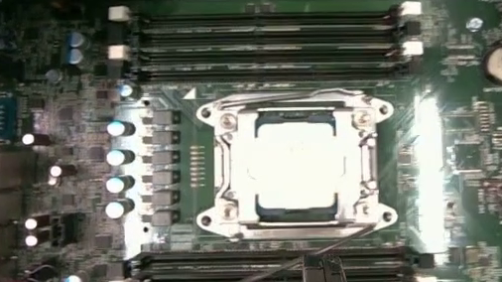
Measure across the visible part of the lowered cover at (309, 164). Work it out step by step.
Real span ≈ 8.3 cm
Opposite edges: (214, 168), (375, 162)
Span in pixels = sqrt((375 - 214)^2 + (168 - 162)^2) = 161 px
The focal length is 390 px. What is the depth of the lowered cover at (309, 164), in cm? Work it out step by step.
Depth = focal length * real span / span in pixels = 390 * 8.3 / 161 = 20.1 cm
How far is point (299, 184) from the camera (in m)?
0.199
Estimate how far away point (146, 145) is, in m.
0.207
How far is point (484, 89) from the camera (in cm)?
21.3
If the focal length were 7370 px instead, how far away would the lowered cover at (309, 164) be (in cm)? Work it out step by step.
Depth = focal length * real span / span in pixels = 7370 * 8.3 / 161 = 379.9 cm
